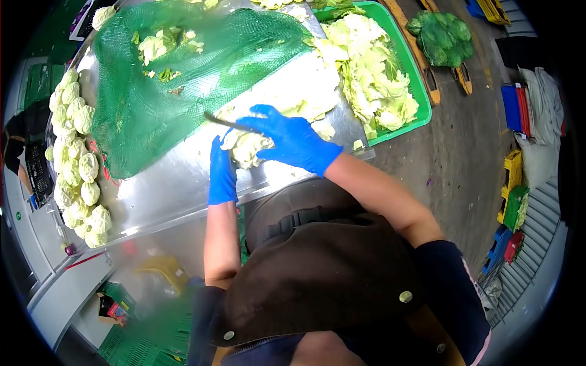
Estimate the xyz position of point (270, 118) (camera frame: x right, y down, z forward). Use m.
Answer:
(-0.027, -0.102, 0.304)

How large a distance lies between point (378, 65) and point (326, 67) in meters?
0.196

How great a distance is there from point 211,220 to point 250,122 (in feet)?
0.654

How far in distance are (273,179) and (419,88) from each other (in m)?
0.721

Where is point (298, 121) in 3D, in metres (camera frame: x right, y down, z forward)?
(0.019, -0.097, 0.308)

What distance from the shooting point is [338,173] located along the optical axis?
11.57 inches

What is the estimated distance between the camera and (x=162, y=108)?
1.300 ft

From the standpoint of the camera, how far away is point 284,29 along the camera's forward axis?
0.341m

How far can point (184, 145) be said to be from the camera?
0.478 metres

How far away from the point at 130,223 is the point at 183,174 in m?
0.462

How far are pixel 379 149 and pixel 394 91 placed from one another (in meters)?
0.792

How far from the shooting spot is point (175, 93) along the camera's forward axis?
429mm

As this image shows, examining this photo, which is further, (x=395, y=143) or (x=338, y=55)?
(x=395, y=143)

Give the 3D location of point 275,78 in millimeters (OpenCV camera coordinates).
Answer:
(-28, -253, 429)

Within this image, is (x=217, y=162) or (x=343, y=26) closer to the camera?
(x=217, y=162)

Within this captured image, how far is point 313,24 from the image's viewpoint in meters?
0.371

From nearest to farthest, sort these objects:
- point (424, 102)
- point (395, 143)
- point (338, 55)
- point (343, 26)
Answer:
point (338, 55) < point (343, 26) < point (424, 102) < point (395, 143)

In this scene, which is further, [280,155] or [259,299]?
[280,155]

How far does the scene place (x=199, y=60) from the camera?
15.75 inches

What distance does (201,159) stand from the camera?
0.490 meters

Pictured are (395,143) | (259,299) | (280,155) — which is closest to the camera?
(259,299)

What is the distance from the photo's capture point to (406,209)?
0.253 meters

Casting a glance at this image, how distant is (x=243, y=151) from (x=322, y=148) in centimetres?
15.3
